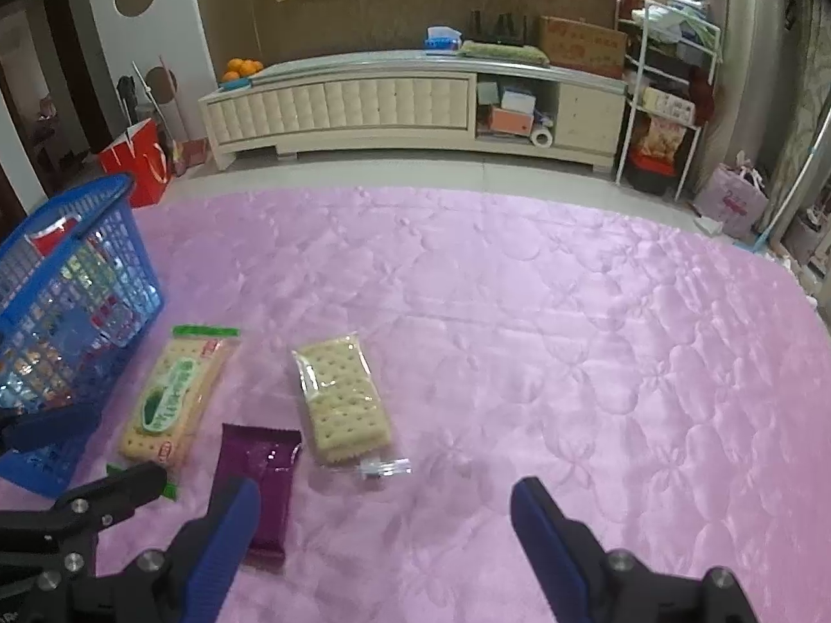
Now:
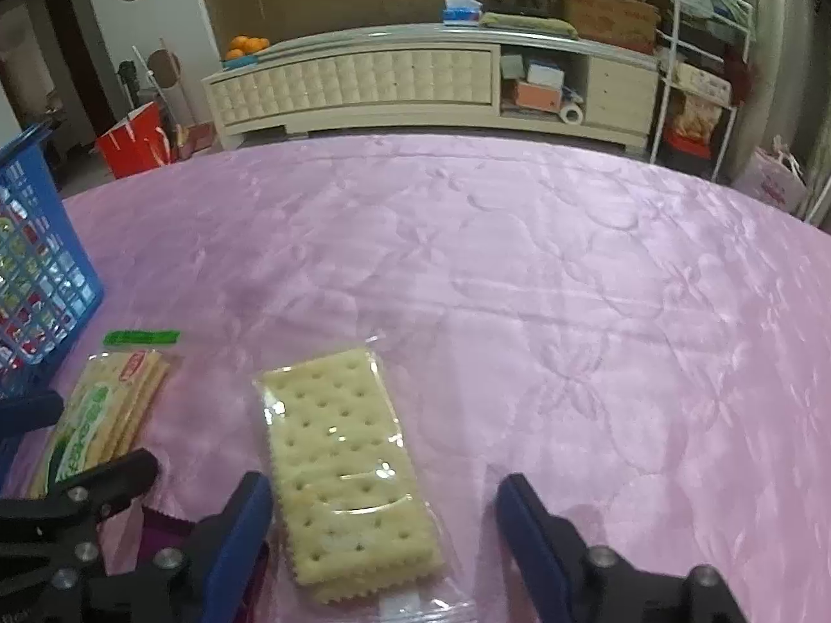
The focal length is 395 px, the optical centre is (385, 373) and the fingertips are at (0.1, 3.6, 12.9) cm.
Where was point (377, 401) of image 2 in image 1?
[361, 362]
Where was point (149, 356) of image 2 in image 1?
[221, 343]
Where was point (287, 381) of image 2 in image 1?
[311, 352]
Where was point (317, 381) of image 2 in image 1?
[328, 351]
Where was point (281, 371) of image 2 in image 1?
[307, 347]
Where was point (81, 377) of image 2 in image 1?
[161, 355]
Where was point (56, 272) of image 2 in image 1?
[128, 283]
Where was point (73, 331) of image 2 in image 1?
[144, 326]
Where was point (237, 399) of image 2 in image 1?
[278, 366]
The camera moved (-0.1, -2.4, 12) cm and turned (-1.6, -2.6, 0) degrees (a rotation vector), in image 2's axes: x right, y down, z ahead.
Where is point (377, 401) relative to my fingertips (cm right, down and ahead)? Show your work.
In image 1: (361, 362)
Lens distortion: small
Without the rotation = (361, 362) rotated by (1.6, 2.6, 0) degrees = (379, 351)
Shift in y = 351 - 401 = -50 px
Pixels from centre = 351 - 373 = -22 px
Depth = (focal length · move down - pixels from centre · move ahead) / shift = (395 · (-2.4) - (-22) · 12) / (-50) = (-948 - (-264)) / (-50) = -684 / (-50) = 13.7 cm
Right of the camera = (x - centre x) · depth / focal length = (377 - 385) · 13.7 / 395 = -0.3 cm
Down from the camera = (y - centre y) · depth / focal length = (401 - 373) · 13.7 / 395 = 1.0 cm
Offset = (right, down, depth) - fingertips = (-0.3, 1.0, 13.7) - (0.1, 3.6, 12.9) = (-0.4, -2.6, 0.8) cm
Is that point where the fingertips would close? no
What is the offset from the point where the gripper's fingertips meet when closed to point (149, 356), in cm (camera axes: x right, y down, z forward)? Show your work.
In image 1: (221, 343)
Lens distortion: too large to triangulate
Estimated depth ≈ 16.2 cm
Right of the camera ≈ -11.1 cm
Down from the camera ≈ -0.8 cm
Offset = (right, down, depth) - fingertips = (-11.1, -0.8, 16.2) - (0.1, 3.6, 12.9) = (-11.2, -4.4, 3.3) cm
Is that point where the fingertips would close? no
